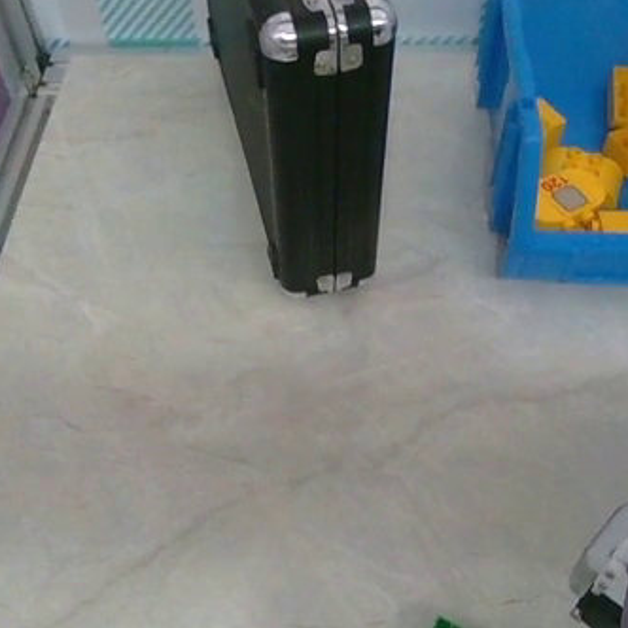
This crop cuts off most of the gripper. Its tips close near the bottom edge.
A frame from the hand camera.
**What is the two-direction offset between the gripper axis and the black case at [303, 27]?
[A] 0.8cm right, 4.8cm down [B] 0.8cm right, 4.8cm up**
B

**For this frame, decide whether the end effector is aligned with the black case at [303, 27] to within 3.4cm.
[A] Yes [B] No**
B

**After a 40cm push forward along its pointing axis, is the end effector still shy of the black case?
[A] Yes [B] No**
B

